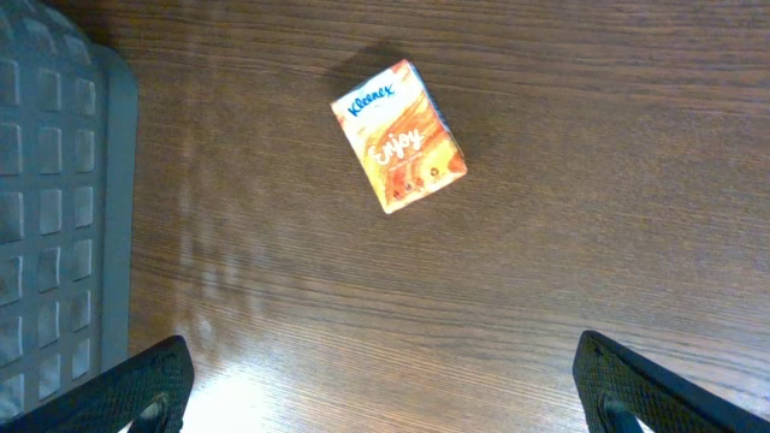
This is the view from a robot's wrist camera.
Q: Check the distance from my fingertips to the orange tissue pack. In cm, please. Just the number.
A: 15
